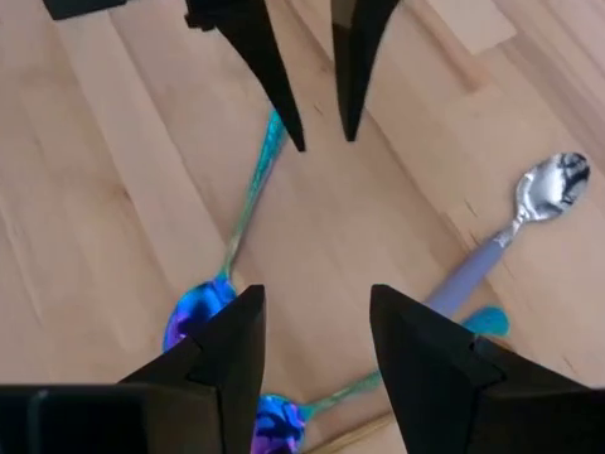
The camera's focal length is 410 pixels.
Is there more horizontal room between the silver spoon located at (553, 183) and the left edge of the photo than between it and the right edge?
yes

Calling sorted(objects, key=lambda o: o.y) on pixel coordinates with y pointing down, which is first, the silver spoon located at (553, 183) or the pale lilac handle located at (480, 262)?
the silver spoon

